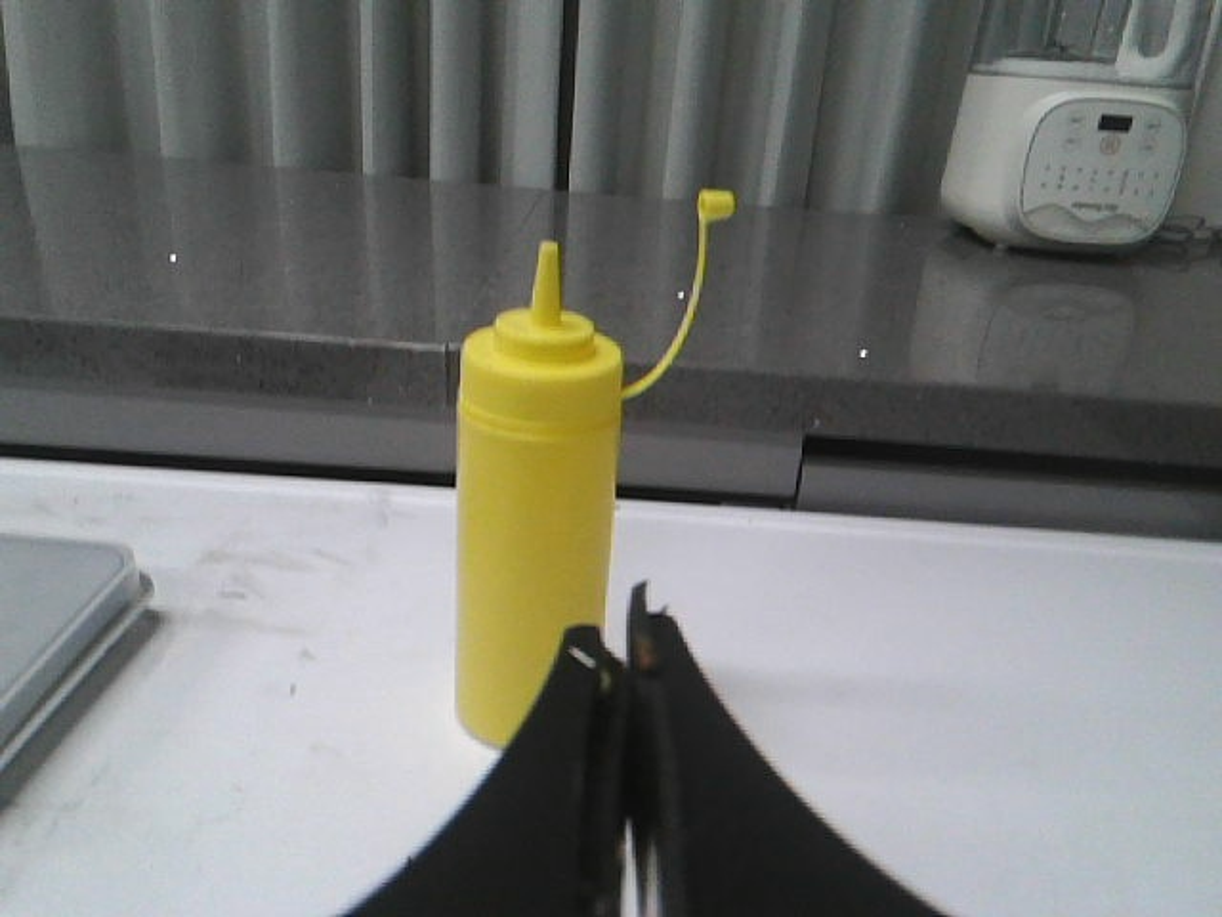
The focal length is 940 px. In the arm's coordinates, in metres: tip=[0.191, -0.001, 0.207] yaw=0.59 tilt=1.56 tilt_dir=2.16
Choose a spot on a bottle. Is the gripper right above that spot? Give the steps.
Bottle: at (541, 383)
Going straight down, the gripper lands: below the picture
Error right in the picture ≈ -0.026 m
Error up in the picture ≈ 0.213 m
Picture right, in the arm's axes = (cos(yaw), sin(yaw)) = (cos(0.59), sin(0.59)) = (0.831, 0.556)
Picture up, in the arm's axes = (-sin(yaw), cos(yaw)) = (-0.556, 0.831)
Move = error right · picture right + error up · picture up = -0.026 · (0.831, 0.556) + 0.213 · (-0.556, 0.831) = (-0.140, 0.163) m
Target = tip + move = (0.191, -0.001) + (-0.140, 0.163) = (0.051, 0.162) m
Length of the move = √((-0.140)² + 0.163²) = 0.215 m
Lined up (within 0.02 m)? 0.215 ≥ 0.02, so no
